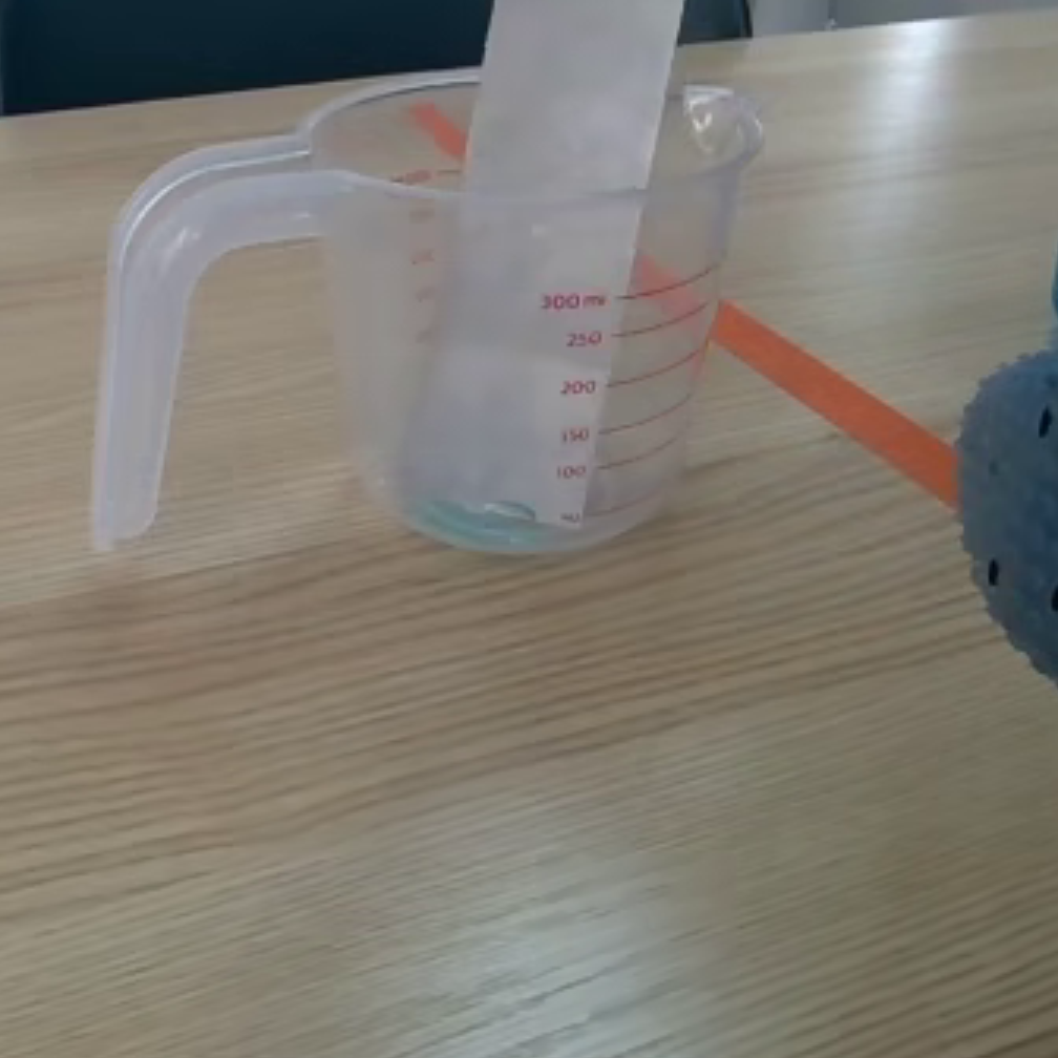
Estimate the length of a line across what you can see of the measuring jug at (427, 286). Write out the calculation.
True size ≈ 10.7 cm
Edge pixels: (424, 529), (431, 78)
Apparent size = √((431 − 424)² + (529 − 78)²) = 451 px
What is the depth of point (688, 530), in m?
0.280
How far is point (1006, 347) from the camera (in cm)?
35.8
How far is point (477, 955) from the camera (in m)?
0.184
